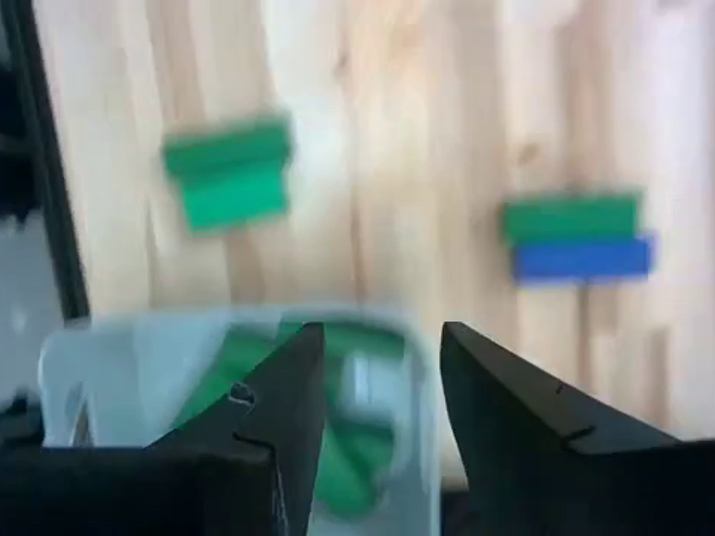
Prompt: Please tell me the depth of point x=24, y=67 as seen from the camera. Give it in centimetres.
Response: 29.2 cm

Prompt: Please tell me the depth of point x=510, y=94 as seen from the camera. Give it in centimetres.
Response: 27.8 cm

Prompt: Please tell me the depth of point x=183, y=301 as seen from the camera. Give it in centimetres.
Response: 30.9 cm

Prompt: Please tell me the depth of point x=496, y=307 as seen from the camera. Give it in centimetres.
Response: 29.7 cm

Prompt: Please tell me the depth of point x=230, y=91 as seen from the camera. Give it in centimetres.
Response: 28.8 cm

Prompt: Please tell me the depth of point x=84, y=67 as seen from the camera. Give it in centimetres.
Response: 29.1 cm

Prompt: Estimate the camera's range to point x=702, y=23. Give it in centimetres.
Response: 26.6 cm

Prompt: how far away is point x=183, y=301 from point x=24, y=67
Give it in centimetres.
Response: 17.5 cm

